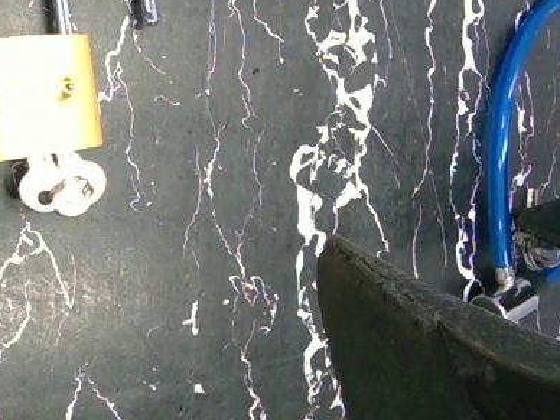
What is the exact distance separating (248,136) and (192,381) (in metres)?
0.121

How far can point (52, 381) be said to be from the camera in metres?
0.253

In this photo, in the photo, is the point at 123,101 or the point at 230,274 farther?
the point at 230,274

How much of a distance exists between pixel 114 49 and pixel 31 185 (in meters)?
0.070

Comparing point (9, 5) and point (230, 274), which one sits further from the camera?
point (230, 274)

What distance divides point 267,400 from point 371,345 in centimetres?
22.8

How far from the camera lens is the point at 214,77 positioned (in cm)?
29.0

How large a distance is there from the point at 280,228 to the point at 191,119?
0.252 feet

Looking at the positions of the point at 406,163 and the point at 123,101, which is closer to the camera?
the point at 123,101

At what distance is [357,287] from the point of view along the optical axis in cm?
12.4

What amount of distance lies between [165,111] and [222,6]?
0.059 meters

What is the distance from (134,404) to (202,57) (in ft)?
0.531

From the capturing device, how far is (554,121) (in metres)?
0.483

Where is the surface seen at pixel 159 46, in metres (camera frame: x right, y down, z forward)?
(-0.053, -0.072, 0.269)

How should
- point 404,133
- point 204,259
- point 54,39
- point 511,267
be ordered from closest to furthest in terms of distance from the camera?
point 54,39 → point 204,259 → point 404,133 → point 511,267

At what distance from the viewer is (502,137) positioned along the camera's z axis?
1.382 ft

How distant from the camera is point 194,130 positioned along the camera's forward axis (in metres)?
0.285

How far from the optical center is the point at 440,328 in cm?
9.5

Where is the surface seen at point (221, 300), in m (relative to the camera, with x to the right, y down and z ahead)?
(-0.029, 0.044, 0.306)

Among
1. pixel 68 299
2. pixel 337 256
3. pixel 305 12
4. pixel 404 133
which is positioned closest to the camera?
pixel 337 256

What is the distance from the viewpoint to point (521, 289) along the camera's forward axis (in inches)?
17.29

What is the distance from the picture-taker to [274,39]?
1.020ft

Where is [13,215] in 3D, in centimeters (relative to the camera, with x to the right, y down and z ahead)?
(-10.5, 0.3, 23.4)
